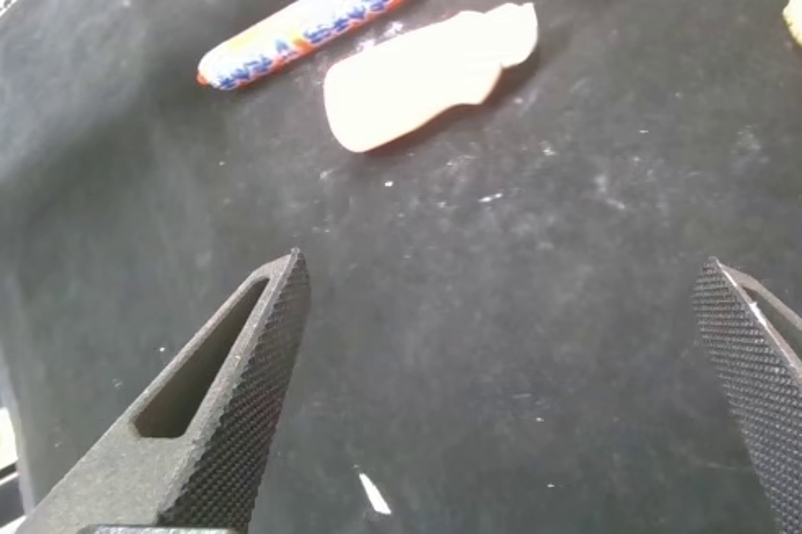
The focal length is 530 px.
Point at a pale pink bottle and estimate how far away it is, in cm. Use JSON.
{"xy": [417, 74], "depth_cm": 27.7}
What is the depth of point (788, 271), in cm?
20.1
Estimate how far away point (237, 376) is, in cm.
9.6
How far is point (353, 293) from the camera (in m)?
0.275
